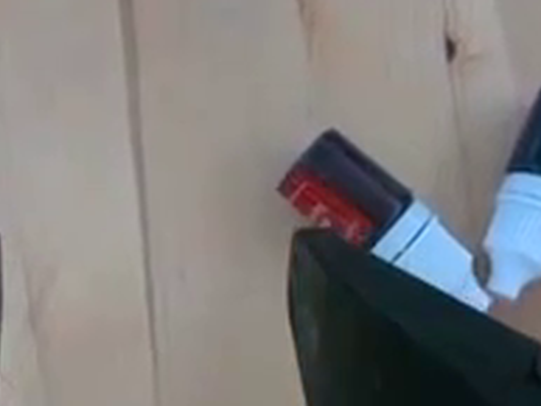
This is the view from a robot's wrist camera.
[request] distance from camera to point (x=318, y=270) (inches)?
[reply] Somewhere near 3.9 inches.
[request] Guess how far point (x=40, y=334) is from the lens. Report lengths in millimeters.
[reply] Estimated at 204 millimeters.
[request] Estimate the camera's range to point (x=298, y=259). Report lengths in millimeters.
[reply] It's 106 millimeters away.
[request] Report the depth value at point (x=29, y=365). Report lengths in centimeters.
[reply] Around 20.2 centimeters.
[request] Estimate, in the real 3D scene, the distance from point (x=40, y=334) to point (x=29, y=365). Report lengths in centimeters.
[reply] Best guess: 0.7 centimeters.
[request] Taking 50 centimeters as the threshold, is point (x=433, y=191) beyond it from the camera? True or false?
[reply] false
